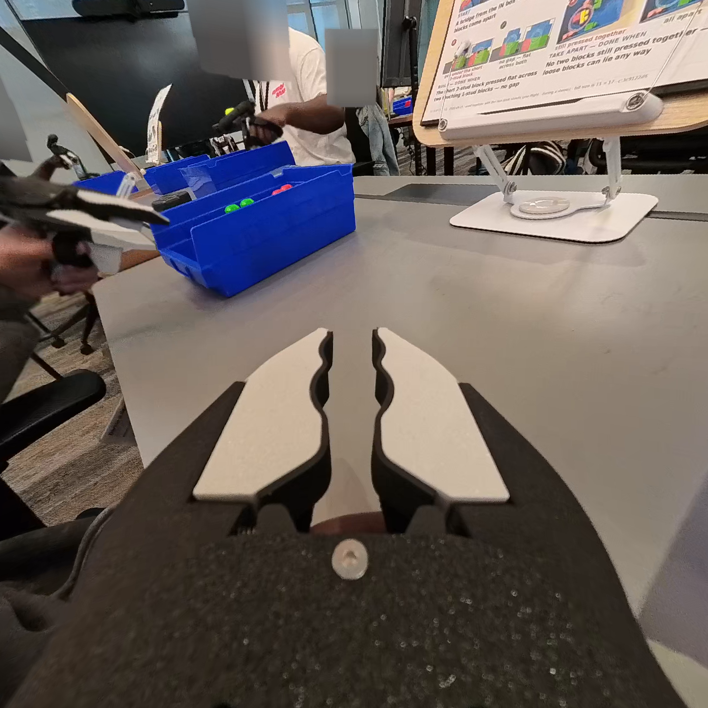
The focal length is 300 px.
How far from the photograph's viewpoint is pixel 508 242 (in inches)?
15.35

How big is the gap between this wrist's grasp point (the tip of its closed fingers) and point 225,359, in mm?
220

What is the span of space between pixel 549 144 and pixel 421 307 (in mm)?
2203

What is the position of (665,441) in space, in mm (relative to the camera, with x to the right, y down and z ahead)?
(175, 49, 167)

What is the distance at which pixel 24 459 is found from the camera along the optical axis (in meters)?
1.315

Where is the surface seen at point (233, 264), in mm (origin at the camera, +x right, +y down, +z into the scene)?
(-166, -123, 409)

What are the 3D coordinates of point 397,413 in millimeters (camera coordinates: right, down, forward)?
(12, 17, 83)

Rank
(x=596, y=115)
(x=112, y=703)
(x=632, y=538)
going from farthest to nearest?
(x=596, y=115) → (x=632, y=538) → (x=112, y=703)

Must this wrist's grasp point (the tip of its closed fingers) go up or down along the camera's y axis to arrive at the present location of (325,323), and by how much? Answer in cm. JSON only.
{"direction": "up", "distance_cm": 2.4}

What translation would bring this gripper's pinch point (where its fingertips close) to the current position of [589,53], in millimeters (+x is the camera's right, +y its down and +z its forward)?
(219, -269, 132)

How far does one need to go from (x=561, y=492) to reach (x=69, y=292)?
1.711 feet

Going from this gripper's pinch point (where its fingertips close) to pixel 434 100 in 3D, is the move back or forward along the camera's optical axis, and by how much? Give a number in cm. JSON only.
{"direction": "forward", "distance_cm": 24.7}

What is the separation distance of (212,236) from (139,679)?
41.4 centimetres

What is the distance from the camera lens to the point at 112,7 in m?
2.522

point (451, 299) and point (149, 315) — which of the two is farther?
point (149, 315)

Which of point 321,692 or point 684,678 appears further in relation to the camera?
point 684,678

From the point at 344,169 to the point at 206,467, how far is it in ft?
1.775

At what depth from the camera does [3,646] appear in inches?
6.57

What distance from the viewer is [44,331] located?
227.7 cm

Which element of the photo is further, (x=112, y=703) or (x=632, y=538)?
(x=632, y=538)

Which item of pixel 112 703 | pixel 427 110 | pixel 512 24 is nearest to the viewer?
pixel 112 703

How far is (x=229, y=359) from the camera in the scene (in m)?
0.315

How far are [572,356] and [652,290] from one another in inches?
4.79

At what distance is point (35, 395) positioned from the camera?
354 mm

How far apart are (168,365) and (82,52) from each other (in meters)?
4.055

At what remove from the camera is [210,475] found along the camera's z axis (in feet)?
0.217

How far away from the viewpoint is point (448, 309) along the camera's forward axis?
0.995 ft
